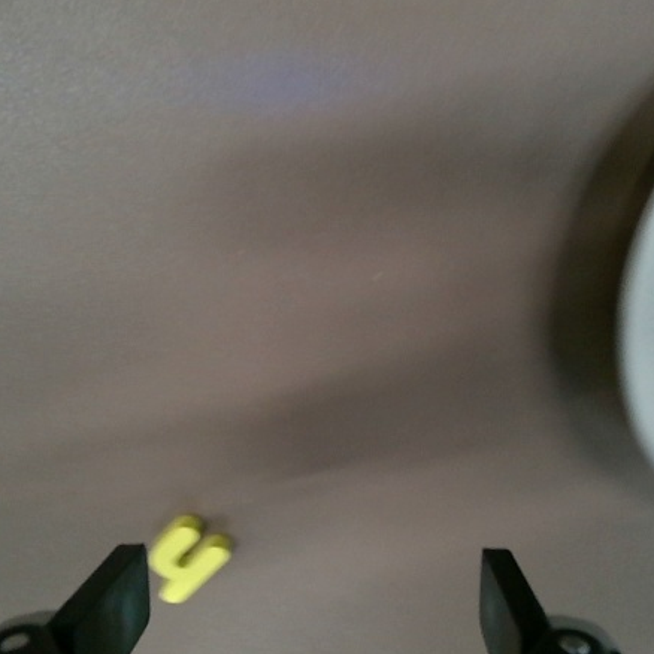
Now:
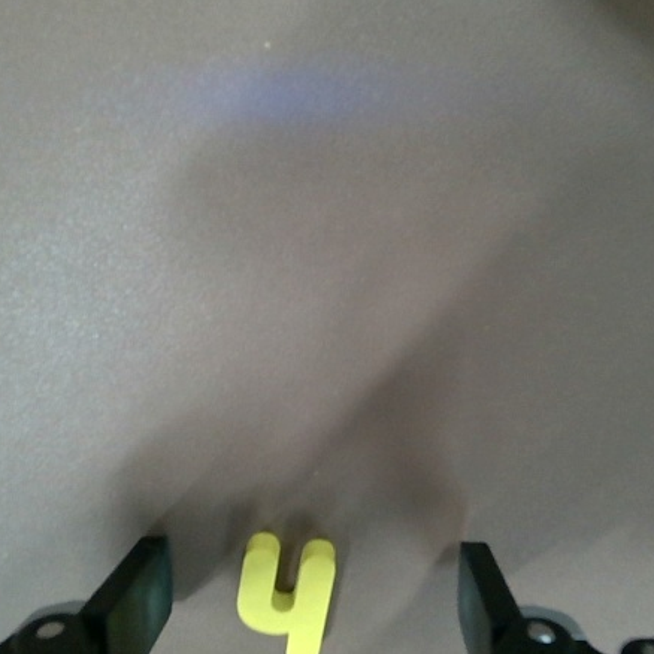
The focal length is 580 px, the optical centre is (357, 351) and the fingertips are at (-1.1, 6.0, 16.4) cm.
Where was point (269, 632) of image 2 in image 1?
[164, 575]
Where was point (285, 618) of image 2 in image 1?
[178, 572]
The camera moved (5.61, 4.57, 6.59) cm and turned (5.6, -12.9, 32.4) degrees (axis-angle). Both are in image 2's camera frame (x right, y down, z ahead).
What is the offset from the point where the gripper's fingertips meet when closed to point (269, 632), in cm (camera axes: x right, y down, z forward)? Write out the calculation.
In image 1: (164, 575)
Lens distortion: small
Corrected for the turn = (164, 575) rotated by (-5.6, 12.9, -32.4) degrees = (456, 670)
Disparity in x = 456 - 269 = 187 px
Pixels from centre = 456 - 357 = 99 px
Depth = (focal length · move right - pixels from centre · move ahead) / disparity = (580 · 5.61 - 99 · 6.59) / 187 = (3253.8 - 652.41) / 187 = 2601.39 / 187 = 13.9 cm
Right of the camera = (x - centre x) · depth / focal length = (269 - 357) · 13.9 / 580 = -2.1 cm
Down from the camera = (y - centre y) · depth / focal length = (632 - 351) · 13.9 / 580 = 6.7 cm
Offset = (right, down, depth) - fingertips = (-2.1, 6.7, 13.9) - (-1.1, 6.0, 16.4) = (-1.0, 0.7, -2.5) cm
Would the fingertips close on that exact spot? maybe
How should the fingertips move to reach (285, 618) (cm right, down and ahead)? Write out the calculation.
In image 1: (178, 572)
Lens distortion: small
Corrected for the turn = (178, 572) rotated by (-5.6, 12.9, -32.4) degrees = (466, 660)
Disparity in x = 466 - 285 = 181 px
Pixels from centre = 466 - 357 = 109 px
Depth = (focal length · move right - pixels from centre · move ahead) / disparity = (580 · 5.61 - 109 · 6.59) / 181 = (3253.8 - 718.31) / 181 = 2535.49 / 181 = 14.0 cm
Right of the camera = (x - centre x) · depth / focal length = (285 - 357) · 14.0 / 580 = -1.7 cm
Down from the camera = (y - centre y) · depth / focal length = (618 - 351) · 14.0 / 580 = 6.4 cm
Offset = (right, down, depth) - fingertips = (-1.7, 6.4, 14.0) - (-1.1, 6.0, 16.4) = (-0.6, 0.4, -2.4) cm
Would the fingertips close on that exact spot? yes
